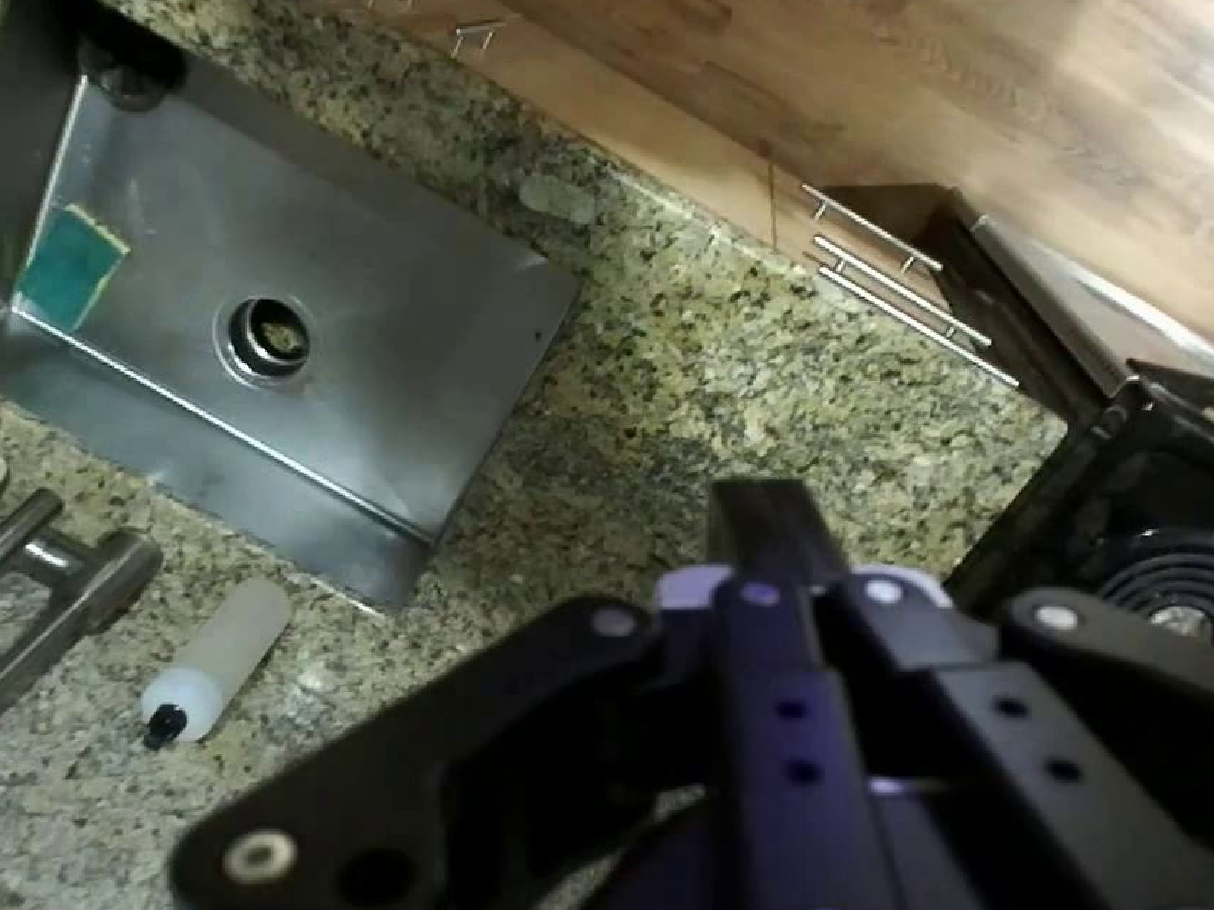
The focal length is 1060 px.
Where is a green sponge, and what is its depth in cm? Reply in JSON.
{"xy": [81, 253], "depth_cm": 106.5}
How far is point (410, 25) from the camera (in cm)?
84.0
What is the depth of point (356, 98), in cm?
82.3
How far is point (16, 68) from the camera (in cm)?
90.0
